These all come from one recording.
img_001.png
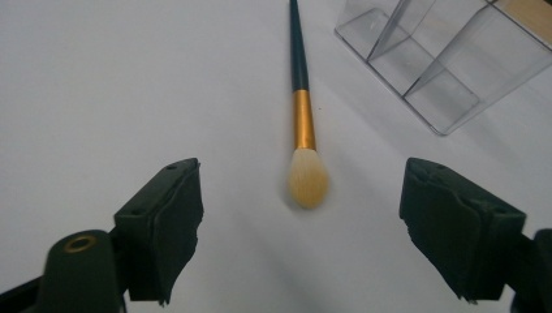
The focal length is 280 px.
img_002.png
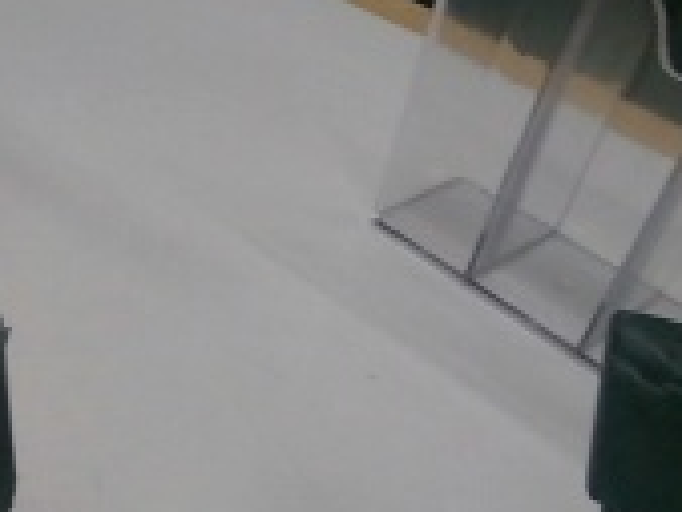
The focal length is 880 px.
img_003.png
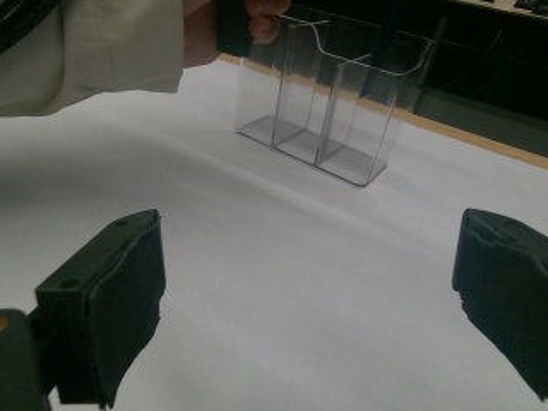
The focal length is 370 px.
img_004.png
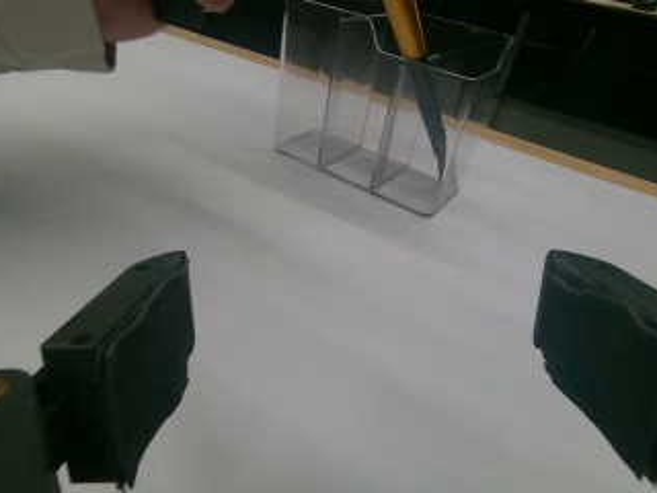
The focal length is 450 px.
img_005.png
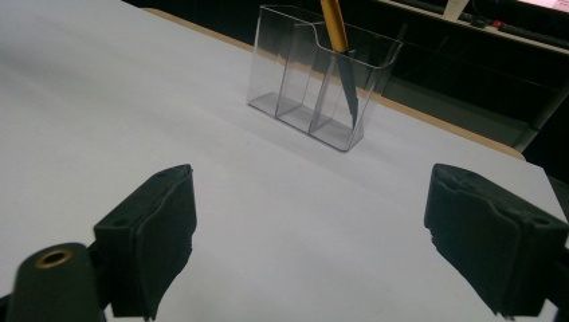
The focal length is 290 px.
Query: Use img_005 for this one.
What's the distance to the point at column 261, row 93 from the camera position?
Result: about 31.1 centimetres
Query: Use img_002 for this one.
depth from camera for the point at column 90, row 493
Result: about 18.7 centimetres
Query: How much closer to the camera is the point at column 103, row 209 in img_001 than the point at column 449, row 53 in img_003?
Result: 136.3 centimetres
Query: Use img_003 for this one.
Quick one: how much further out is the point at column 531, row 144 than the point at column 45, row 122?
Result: about 122.2 centimetres
